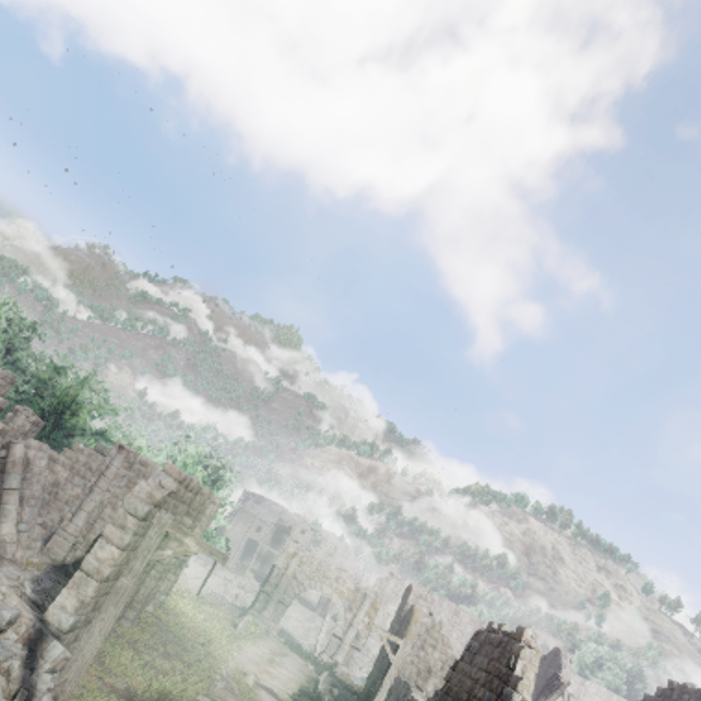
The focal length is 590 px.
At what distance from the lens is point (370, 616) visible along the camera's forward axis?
39864mm

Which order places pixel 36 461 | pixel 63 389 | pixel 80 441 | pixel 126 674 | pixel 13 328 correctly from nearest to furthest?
pixel 126 674 → pixel 36 461 → pixel 63 389 → pixel 80 441 → pixel 13 328

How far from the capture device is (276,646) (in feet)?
114

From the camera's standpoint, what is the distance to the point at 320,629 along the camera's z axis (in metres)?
51.0

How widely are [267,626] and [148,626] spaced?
1823 cm

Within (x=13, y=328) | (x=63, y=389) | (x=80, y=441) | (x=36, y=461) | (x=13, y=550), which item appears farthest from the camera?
(x=13, y=328)

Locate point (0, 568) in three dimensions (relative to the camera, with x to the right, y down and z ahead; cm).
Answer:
(-1225, 768, 1911)

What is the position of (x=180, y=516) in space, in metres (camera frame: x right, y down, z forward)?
(-6.59, 6.45, 21.79)

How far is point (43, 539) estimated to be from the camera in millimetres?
26244

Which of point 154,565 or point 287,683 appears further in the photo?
point 287,683

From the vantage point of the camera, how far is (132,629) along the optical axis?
2039 centimetres

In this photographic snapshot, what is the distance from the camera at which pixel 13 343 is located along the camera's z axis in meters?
39.0

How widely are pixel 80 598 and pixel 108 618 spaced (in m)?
6.08

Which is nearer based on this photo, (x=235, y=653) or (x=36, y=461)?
(x=36, y=461)

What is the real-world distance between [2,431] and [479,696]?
20265 mm

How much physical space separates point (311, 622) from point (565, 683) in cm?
2379

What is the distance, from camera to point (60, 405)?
31411mm

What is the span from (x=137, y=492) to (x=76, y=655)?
6975mm

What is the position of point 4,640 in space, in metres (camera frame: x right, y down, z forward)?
(-7.50, 6.31, 11.76)

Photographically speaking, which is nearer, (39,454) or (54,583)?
(54,583)

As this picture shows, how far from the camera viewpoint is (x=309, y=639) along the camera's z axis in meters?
49.0

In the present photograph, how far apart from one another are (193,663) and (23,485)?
31.6ft

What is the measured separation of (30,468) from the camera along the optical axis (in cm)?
2241
